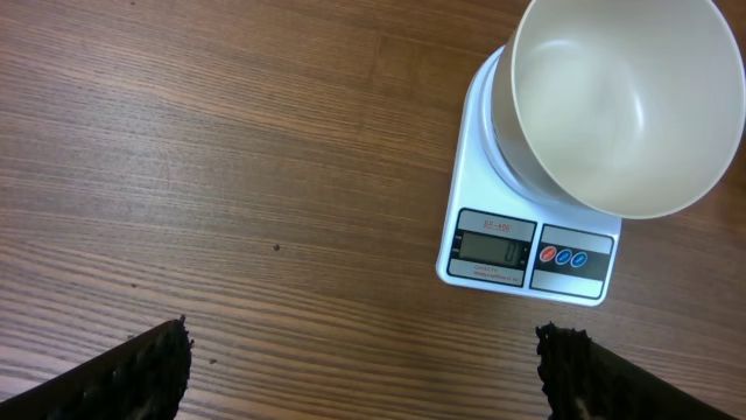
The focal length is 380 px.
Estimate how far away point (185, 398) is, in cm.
28.0
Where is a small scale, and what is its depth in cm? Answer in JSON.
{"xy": [529, 245], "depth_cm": 30.8}
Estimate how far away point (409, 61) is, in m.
0.32
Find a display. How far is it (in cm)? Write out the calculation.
Position in the image: (491, 250)
Endpoints: (460, 244), (519, 255)
Span in the image = √((519 - 460)² + (255 - 244)²) = 60 px
Real span ≈ 5.1 cm
Distance = focal length · real span / span in the image = 380 · 5.1 / 60 = 32.3 cm
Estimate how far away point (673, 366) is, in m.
0.35
